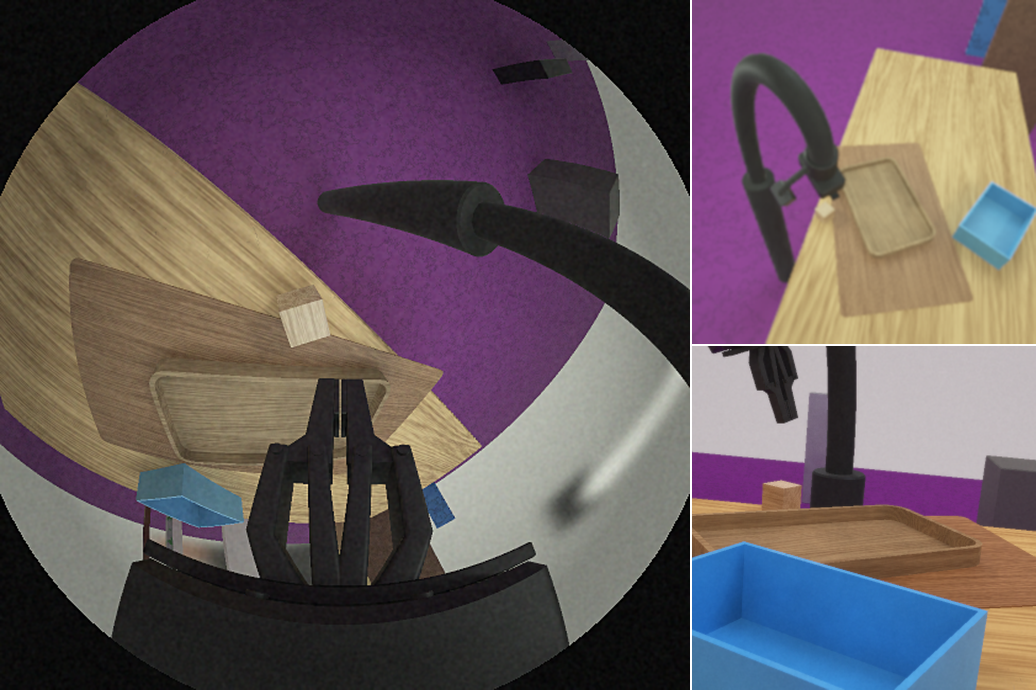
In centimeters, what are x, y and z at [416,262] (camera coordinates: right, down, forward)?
(32.8, -38.5, 100.2)

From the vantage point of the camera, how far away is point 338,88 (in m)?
0.48

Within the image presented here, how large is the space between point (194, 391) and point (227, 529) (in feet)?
4.43

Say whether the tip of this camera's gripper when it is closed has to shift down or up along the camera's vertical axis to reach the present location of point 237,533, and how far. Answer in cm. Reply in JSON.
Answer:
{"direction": "down", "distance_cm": 109.5}

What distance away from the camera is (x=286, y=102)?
0.47m

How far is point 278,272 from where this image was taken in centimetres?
19.6

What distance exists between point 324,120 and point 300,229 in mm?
446

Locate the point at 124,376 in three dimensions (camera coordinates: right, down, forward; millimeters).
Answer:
(-263, 37, 187)

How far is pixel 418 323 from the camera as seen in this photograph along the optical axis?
1.22m

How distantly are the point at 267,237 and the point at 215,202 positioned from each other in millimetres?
55

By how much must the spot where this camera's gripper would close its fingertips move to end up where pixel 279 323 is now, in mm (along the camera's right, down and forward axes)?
(-62, -47, 96)

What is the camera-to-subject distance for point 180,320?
18.5 cm

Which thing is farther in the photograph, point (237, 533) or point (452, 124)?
point (237, 533)

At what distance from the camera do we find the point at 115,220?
0.362 feet

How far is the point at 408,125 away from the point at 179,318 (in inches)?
41.32

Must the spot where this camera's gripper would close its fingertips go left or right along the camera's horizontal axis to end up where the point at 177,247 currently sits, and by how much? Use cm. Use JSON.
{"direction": "left", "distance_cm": 14.1}

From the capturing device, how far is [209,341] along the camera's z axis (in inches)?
8.18

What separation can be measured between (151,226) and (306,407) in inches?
10.70

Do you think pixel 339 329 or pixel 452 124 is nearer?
pixel 339 329

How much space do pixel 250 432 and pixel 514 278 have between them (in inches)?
68.33

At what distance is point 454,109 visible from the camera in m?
0.58

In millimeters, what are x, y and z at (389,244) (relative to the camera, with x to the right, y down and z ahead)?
(185, -426, 917)

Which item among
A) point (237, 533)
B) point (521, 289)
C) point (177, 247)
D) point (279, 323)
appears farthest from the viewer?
point (521, 289)

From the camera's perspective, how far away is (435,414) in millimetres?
438

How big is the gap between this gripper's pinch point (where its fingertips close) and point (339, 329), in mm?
132

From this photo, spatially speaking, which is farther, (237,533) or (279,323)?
(237,533)

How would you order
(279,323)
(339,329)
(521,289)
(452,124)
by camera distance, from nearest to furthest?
(279,323) → (339,329) → (452,124) → (521,289)
